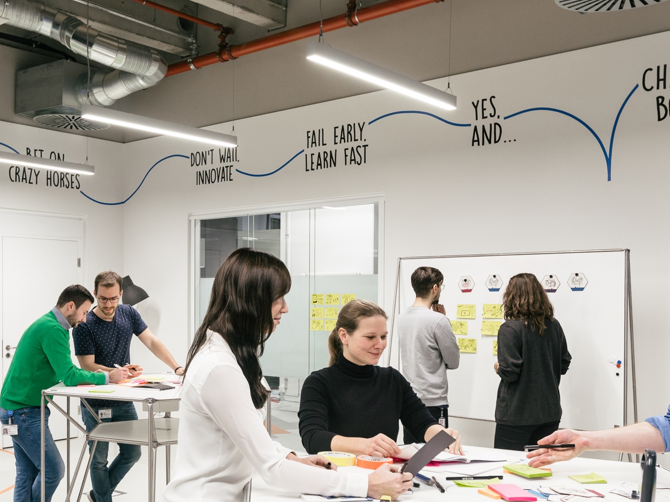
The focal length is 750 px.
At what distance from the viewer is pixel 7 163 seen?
6.73 meters

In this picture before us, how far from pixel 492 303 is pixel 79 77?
4.29 metres

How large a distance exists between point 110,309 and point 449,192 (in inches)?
105

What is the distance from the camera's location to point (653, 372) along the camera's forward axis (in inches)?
192

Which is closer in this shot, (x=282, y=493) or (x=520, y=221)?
(x=282, y=493)

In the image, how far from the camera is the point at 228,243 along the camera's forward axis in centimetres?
727

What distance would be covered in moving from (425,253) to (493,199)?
644 mm

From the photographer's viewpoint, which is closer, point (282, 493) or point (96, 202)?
point (282, 493)

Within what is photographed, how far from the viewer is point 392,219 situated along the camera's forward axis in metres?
6.06

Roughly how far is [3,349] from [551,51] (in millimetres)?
5220

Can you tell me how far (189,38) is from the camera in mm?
7217

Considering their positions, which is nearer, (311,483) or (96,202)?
(311,483)

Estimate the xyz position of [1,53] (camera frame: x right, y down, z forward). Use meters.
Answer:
(-3.19, -1.88, 7.00)

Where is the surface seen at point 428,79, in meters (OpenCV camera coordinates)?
(0.68, -1.28, 6.01)

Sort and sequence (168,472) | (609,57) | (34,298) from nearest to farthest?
(168,472)
(609,57)
(34,298)

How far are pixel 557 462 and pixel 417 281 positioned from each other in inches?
93.5

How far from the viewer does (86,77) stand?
22.4 feet

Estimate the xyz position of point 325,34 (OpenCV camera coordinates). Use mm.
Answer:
(-112, -1779, 6468)

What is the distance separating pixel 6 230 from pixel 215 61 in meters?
2.54

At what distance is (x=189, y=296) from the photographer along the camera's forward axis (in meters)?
7.39

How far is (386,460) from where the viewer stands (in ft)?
7.18

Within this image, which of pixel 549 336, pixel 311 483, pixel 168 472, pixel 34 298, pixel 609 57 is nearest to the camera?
pixel 311 483

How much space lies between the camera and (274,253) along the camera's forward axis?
7.14 metres
